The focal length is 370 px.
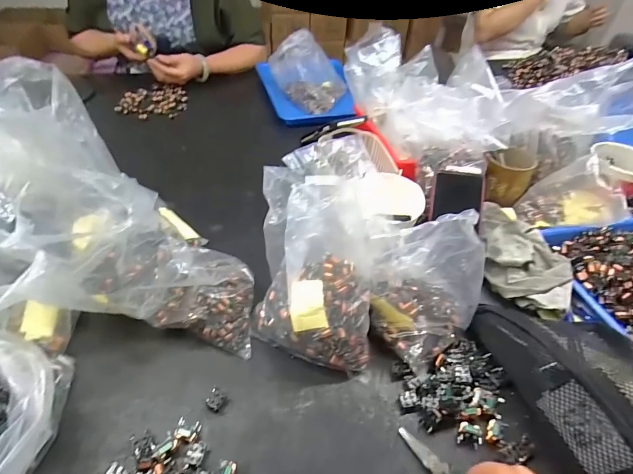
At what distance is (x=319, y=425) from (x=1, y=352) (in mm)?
304

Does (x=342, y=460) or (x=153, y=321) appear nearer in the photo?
(x=342, y=460)

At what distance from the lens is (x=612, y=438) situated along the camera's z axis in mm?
322

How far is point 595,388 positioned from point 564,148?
1.780ft

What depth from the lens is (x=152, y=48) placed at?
35.31 inches

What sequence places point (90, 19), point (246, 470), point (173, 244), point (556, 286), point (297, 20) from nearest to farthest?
point (246, 470), point (173, 244), point (556, 286), point (90, 19), point (297, 20)

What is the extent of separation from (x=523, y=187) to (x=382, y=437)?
0.481 m

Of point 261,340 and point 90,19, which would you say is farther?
point 90,19

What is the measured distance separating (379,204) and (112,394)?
0.386 meters

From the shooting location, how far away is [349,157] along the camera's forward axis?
49.8cm

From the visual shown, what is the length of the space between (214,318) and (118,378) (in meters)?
0.121

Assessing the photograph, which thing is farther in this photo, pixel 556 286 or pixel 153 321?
pixel 556 286

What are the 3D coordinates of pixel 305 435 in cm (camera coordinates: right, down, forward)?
(-1.1, 20.1, 37.6)

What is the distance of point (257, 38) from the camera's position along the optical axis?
104.4cm

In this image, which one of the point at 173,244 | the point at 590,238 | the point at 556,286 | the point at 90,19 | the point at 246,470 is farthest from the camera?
the point at 90,19

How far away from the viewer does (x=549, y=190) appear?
1.982 feet

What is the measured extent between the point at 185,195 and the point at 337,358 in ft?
1.386

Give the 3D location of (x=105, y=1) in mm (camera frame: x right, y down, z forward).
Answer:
(-533, -594, 939)

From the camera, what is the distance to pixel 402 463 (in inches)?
14.23

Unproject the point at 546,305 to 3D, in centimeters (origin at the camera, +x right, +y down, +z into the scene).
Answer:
(30.1, 9.0, 48.5)

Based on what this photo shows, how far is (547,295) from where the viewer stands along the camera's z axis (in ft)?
1.595

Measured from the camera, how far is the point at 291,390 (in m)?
0.411

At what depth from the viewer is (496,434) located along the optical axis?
0.376m
